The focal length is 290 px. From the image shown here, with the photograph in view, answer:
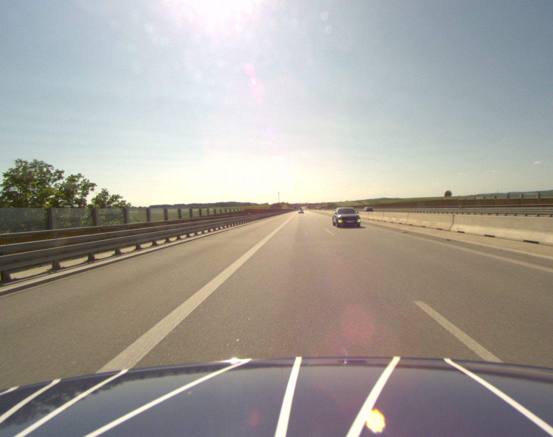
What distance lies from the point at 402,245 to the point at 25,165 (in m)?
20.0

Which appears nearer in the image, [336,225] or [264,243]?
[264,243]

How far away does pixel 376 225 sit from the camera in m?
23.3

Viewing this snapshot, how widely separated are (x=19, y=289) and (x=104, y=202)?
16.3m

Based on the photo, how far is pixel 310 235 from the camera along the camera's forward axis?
677 inches

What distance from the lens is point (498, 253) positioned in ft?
27.7

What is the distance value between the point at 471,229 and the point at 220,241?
1223 centimetres

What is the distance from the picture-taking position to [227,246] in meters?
13.9

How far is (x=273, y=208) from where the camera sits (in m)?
80.0

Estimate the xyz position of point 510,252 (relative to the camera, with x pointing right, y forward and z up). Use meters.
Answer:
(7.20, 8.32, -1.03)

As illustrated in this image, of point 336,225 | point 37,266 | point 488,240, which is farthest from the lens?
point 336,225

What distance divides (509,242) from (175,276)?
1084 cm

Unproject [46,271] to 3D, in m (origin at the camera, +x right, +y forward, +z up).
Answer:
(-6.54, 8.93, -1.50)

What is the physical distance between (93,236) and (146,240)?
1.83 m

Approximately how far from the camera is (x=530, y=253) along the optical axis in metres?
7.76

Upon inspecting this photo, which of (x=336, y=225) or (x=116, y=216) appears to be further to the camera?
(x=336, y=225)

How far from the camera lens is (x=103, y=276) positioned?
8220 millimetres

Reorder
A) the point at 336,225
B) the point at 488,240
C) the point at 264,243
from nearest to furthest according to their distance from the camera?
the point at 488,240, the point at 264,243, the point at 336,225

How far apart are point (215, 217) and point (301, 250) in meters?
16.6

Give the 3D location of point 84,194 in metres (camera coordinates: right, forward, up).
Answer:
(-11.96, 19.30, 1.51)

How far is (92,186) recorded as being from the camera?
19.2 metres

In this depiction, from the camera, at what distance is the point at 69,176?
61.9 ft

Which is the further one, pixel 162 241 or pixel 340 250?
pixel 162 241
